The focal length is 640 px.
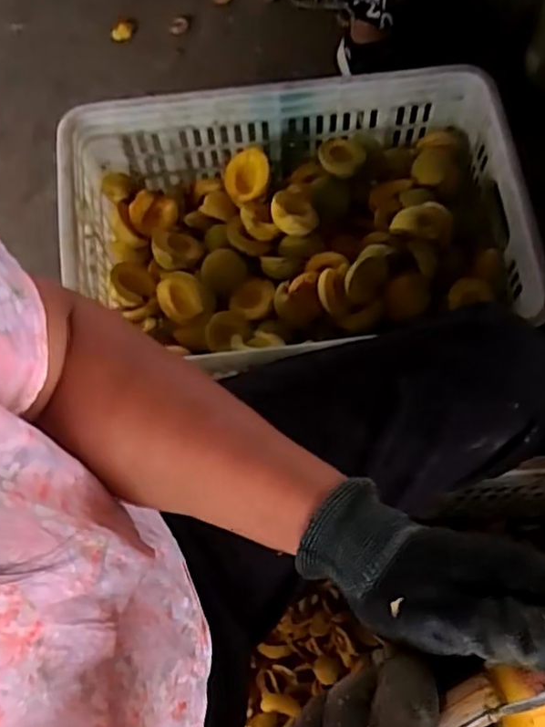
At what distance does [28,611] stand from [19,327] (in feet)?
0.385

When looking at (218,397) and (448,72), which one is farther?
(448,72)

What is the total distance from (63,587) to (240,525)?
3.67 inches

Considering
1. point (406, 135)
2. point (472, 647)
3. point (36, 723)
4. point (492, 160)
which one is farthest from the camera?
point (406, 135)

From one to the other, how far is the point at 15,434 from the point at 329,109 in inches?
26.61

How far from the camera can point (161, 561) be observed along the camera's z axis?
1.290ft

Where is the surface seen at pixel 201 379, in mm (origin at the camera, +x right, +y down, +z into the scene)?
(-36, 11, 339)

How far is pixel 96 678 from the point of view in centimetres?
30.6

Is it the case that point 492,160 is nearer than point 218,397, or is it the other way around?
point 218,397

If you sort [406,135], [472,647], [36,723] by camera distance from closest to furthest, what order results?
[472,647] → [36,723] → [406,135]

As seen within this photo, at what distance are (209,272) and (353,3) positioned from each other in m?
0.488

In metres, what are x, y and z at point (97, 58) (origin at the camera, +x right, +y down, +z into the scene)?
(-0.293, -0.502, 1.195)

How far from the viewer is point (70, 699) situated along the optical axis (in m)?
0.288

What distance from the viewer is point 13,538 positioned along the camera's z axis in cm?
25.1

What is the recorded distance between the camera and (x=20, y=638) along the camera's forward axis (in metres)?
0.242

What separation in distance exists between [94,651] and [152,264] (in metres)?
0.649

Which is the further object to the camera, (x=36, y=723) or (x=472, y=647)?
(x=36, y=723)

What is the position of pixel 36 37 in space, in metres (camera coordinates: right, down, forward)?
(-0.395, -0.535, 1.202)

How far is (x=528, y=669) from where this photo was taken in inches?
8.74

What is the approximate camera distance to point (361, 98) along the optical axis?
830mm

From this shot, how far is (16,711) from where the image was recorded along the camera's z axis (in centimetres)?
24.2

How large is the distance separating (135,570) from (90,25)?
3.669 feet

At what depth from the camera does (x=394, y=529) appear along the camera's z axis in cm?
27.4
